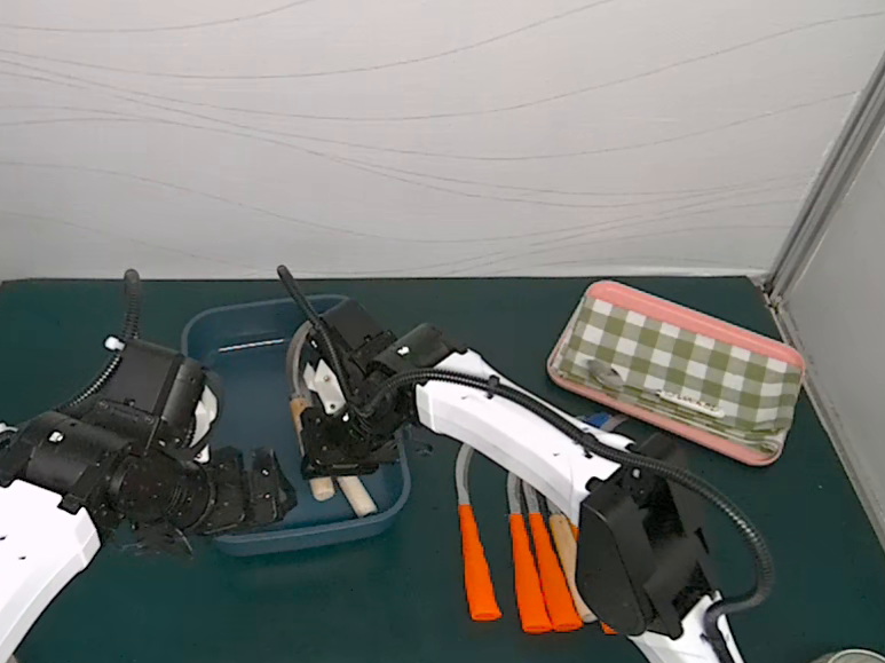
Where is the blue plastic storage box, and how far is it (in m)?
(242, 344), 1.135 m
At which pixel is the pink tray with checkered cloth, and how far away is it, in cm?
(714, 383), 112.0 cm
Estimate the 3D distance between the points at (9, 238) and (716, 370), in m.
1.005
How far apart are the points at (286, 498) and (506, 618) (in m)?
0.312
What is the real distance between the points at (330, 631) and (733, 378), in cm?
63.5
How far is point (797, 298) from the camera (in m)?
1.254
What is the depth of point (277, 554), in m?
0.953
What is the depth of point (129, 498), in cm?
54.4
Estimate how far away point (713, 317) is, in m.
1.195
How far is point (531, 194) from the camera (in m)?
1.171
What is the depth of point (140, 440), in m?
0.583
